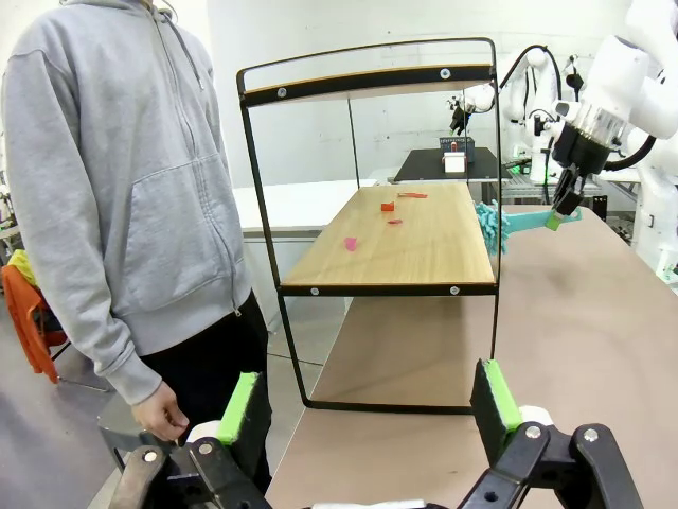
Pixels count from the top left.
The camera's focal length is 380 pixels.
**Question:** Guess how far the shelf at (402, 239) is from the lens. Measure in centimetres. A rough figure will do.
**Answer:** 43 cm

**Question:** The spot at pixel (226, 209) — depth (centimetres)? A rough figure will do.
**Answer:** 63 cm

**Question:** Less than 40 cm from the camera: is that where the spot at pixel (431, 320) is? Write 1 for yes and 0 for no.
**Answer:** 0

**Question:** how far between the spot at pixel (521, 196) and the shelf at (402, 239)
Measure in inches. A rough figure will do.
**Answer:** 67 in

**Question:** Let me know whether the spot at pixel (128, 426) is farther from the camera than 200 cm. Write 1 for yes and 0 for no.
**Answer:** 0

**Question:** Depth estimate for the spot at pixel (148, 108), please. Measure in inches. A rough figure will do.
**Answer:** 19 in

